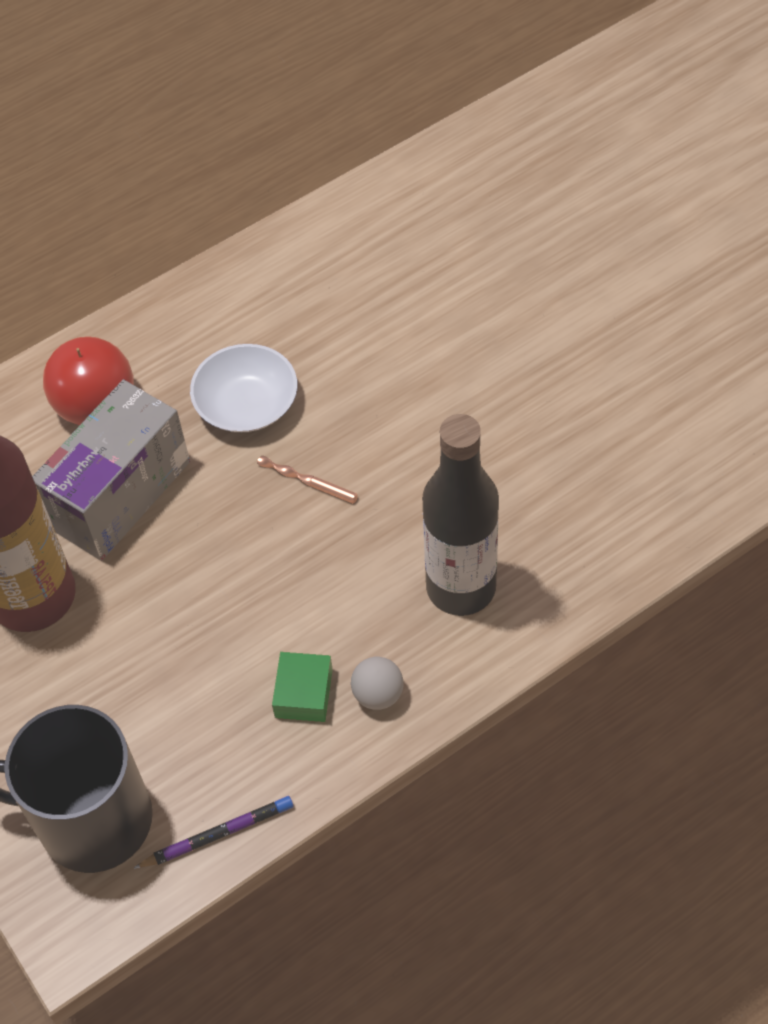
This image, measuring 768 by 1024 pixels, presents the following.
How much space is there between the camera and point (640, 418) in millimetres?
1489

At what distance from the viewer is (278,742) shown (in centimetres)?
133.7

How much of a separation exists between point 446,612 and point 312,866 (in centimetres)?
79.6

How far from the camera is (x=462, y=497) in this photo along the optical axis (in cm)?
125.3

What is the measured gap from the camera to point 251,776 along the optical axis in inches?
52.05

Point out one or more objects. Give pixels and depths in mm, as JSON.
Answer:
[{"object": "bottle", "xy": [460, 523], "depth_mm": 1268}]

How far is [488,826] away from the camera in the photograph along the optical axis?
2104 millimetres

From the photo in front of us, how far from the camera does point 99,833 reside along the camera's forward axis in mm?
1227

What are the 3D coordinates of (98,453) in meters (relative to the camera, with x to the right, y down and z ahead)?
(-0.241, -0.049, 1.395)

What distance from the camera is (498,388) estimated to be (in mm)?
1513

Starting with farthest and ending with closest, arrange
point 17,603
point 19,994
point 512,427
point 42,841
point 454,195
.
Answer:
point 19,994, point 454,195, point 512,427, point 17,603, point 42,841

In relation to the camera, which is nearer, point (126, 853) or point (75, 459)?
point (126, 853)

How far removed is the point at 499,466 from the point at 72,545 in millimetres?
382

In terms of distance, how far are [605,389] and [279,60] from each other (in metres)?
1.549

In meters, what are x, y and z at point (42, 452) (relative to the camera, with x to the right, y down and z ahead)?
(-0.309, -0.054, 1.497)

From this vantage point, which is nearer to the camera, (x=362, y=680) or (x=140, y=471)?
(x=362, y=680)

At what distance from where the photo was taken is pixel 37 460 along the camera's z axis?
1.492 metres

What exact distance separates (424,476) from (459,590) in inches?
5.91
